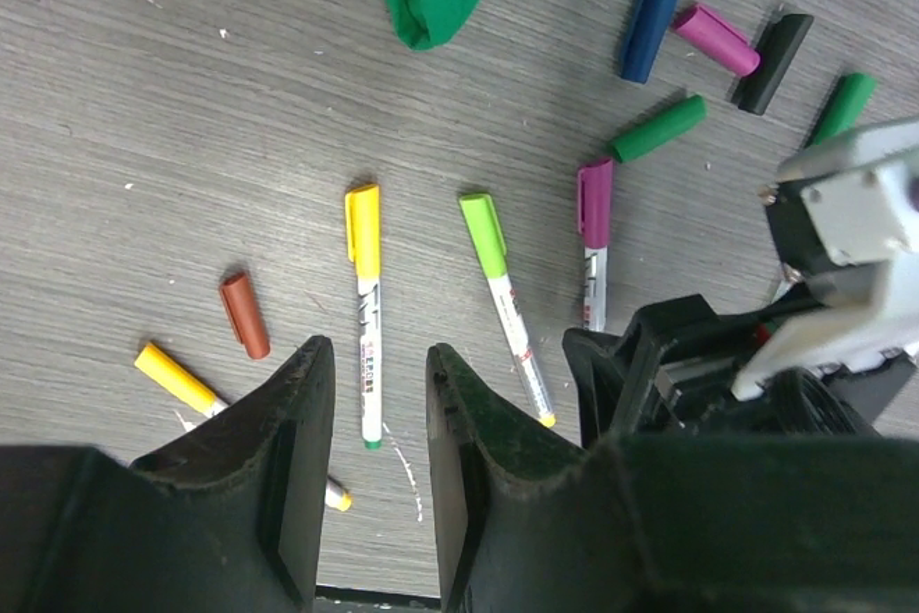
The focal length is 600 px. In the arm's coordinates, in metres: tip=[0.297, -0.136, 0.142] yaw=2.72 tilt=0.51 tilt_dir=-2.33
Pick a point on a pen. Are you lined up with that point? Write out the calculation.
Pen: at (364, 195)
Spot straight below the gripper: (327, 213)
Offset right in the picture: about 0.014 m
Offset up in the picture: about 0.010 m
Picture right, in the arm's axes = (cos(yaw), sin(yaw)) = (cos(2.72), sin(2.72)) = (-0.912, 0.409)
Picture up, in the arm's axes = (-sin(yaw), cos(yaw)) = (-0.409, -0.912)
Move = offset right * picture right + offset up * picture up = 0.014 * (-0.912, 0.409) + 0.010 * (-0.409, -0.912) = (-0.017, -0.003) m
Target = tip + move = (0.297, -0.136) + (-0.017, -0.003) = (0.280, -0.139) m
Length of the move = sqrt((-0.017)^2 + (-0.003)^2) = 0.017 m
Lined up (within 0.02 m)? 0.017 < 0.02, so yes
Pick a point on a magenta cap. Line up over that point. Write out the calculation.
Magenta cap: at (701, 27)
Spot straight below the gripper: (327, 213)
Offset right in the picture: about 0.153 m
Offset up in the picture: about 0.077 m
Picture right, in the arm's axes = (cos(yaw), sin(yaw)) = (cos(2.72), sin(2.72)) = (-0.912, 0.409)
Picture up, in the arm's axes = (-sin(yaw), cos(yaw)) = (-0.409, -0.912)
Move = offset right * picture right + offset up * picture up = 0.153 * (-0.912, 0.409) + 0.077 * (-0.409, -0.912) = (-0.171, -0.008) m
Target = tip + move = (0.297, -0.136) + (-0.171, -0.008) = (0.126, -0.144) m
Length of the move = sqrt((-0.171)^2 + (-0.008)^2) = 0.171 m
Lined up already (within 0.02 m)? 0.171 >= 0.02, so no
